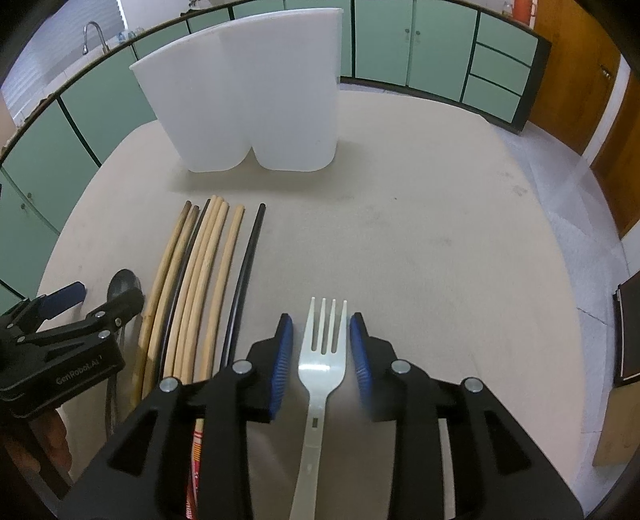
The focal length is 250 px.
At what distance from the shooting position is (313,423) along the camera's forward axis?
0.337 feet

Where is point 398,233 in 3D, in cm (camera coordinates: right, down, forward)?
(5.2, -1.9, 15.9)

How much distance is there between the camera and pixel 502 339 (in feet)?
0.389

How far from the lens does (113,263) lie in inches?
6.49

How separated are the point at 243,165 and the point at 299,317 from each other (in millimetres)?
149

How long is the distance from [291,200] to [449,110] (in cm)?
25.7

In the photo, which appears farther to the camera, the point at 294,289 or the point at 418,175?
the point at 418,175

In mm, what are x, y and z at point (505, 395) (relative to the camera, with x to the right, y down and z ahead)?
(112, 81, 101)

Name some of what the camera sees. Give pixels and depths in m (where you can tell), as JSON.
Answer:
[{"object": "wooden door", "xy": [579, 80]}, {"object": "white two-compartment holder", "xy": [256, 91], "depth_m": 0.128}, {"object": "white plastic fork", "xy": [324, 352], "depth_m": 0.124}]

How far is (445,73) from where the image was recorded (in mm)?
1021

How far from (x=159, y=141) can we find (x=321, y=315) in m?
0.327

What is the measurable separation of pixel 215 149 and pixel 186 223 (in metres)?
0.067

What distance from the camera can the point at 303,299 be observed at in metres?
0.142

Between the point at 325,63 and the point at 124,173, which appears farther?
the point at 124,173

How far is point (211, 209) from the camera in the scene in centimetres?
17.8

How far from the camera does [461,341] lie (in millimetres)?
122

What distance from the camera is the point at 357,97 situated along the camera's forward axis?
26.0cm

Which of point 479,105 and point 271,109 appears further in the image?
point 479,105
